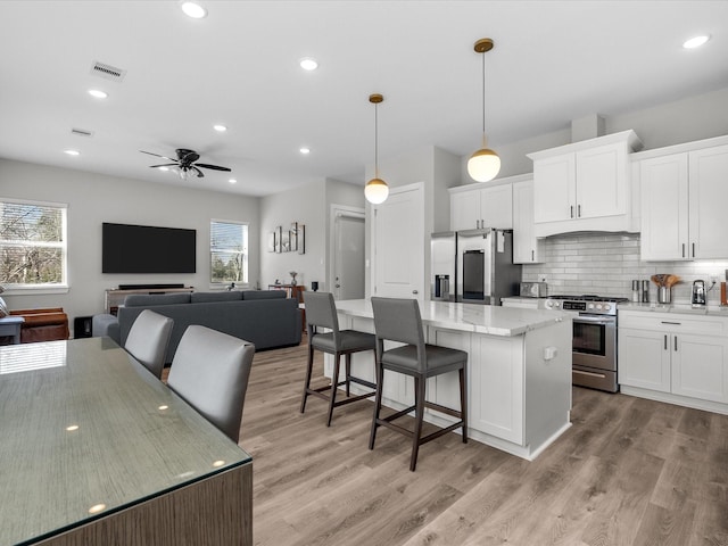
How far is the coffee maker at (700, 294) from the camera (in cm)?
347.5
